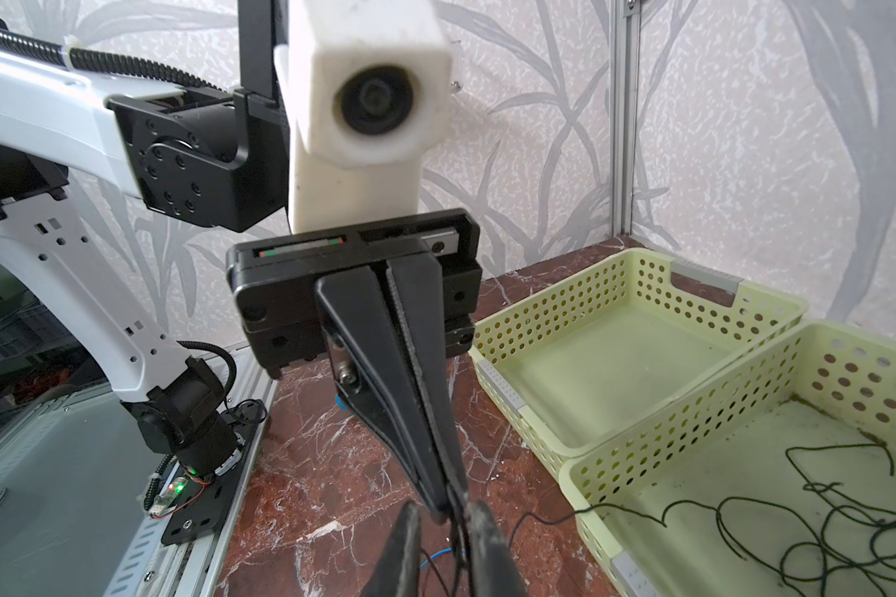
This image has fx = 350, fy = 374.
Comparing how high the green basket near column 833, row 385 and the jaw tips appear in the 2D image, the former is higher.
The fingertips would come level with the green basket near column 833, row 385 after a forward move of 201 mm.
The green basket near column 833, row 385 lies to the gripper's right.
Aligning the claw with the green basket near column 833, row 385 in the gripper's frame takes 357 mm right and 109 mm down.
